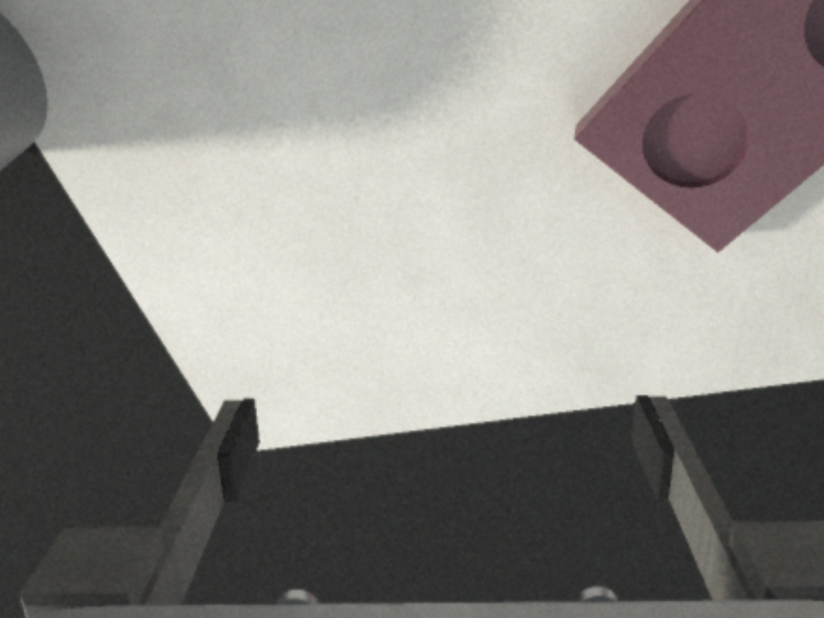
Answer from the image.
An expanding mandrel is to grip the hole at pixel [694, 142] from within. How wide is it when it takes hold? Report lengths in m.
0.024

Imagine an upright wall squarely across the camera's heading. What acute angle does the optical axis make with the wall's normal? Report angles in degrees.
52

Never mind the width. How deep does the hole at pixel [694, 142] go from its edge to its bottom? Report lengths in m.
0.004

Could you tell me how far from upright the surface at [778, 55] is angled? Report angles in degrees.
90

